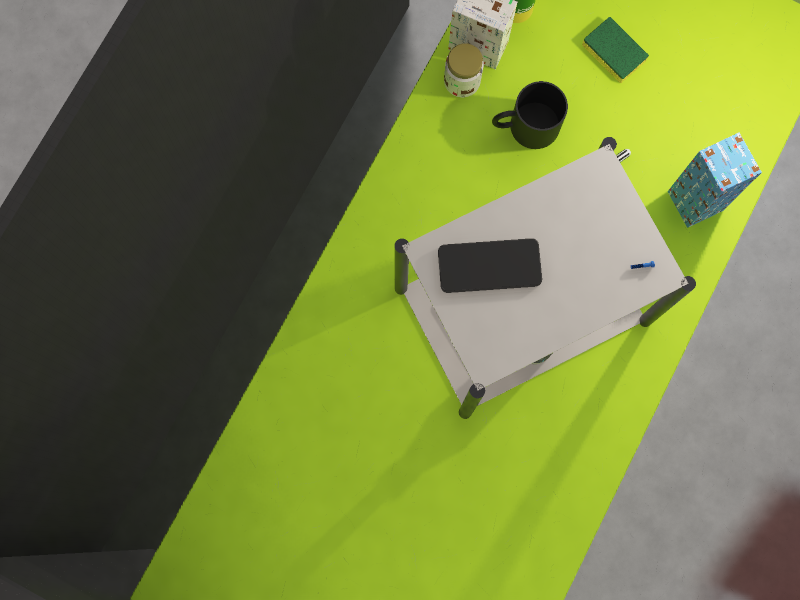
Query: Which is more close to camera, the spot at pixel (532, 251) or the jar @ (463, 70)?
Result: The spot at pixel (532, 251)
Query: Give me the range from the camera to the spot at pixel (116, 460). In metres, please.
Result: 2.4 m
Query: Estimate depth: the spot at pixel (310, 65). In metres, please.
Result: 2.4 m
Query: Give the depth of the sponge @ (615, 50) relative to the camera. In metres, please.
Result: 2.0 m
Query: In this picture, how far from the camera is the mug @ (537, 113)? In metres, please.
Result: 2.0 m
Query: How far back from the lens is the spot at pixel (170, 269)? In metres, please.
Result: 2.1 m
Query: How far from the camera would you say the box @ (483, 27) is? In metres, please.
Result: 1.9 m
